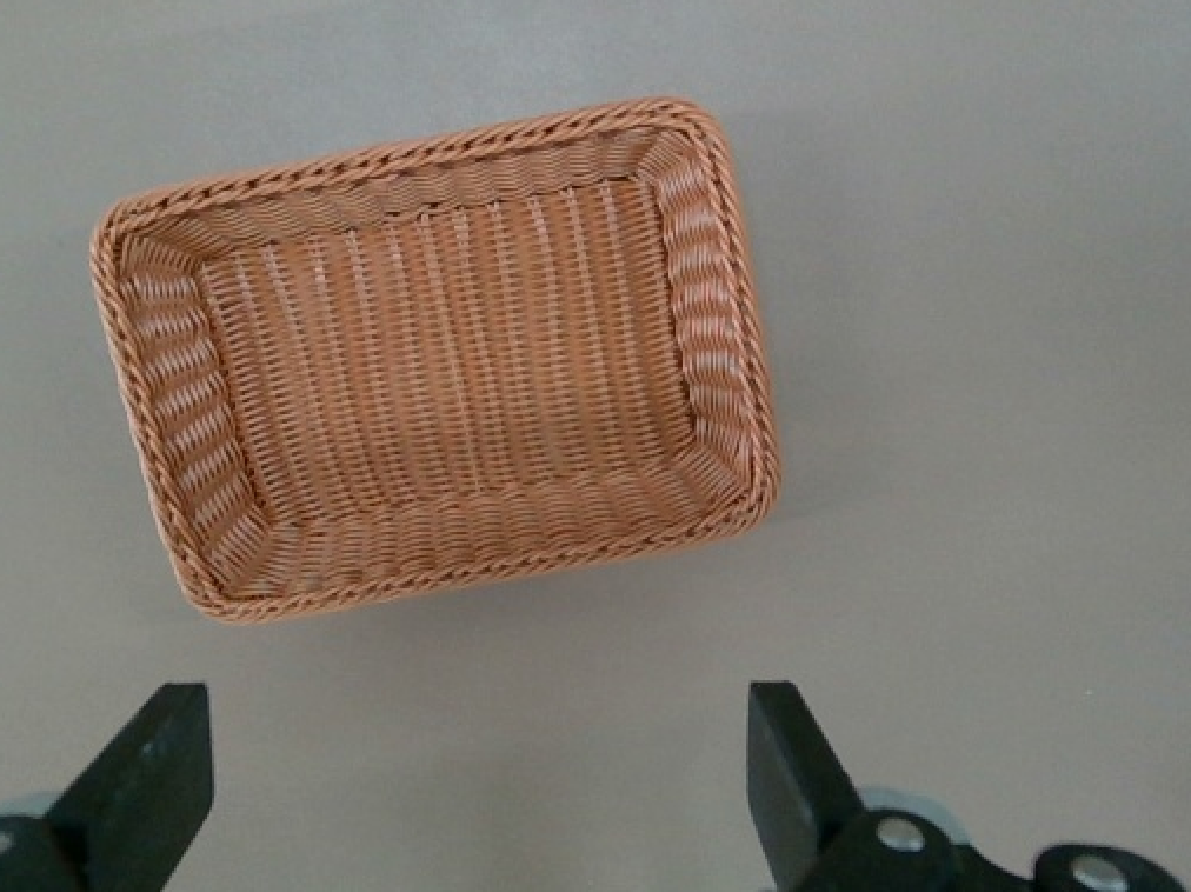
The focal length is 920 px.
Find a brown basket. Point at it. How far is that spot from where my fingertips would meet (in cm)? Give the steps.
Where the fingertips would meet: pixel (482, 703), depth ~ 16.4 cm
Brown basket: pixel (446, 361), depth ~ 54.3 cm
Forward = object depth - fingertip depth = 54.3 - 16.4 = 37.9 cm
Right of the fingertips ~ -4.5 cm
Down from the fingertips ~ -6.1 cm
Distance = sqrt(forward**2 + right**2 + down**2) = sqrt(37.9**2 + (-4.5)**2 + (-6.1)**2) = 38.7 cm
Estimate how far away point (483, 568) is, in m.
0.507
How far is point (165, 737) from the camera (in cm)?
13.3
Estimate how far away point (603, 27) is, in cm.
52.2
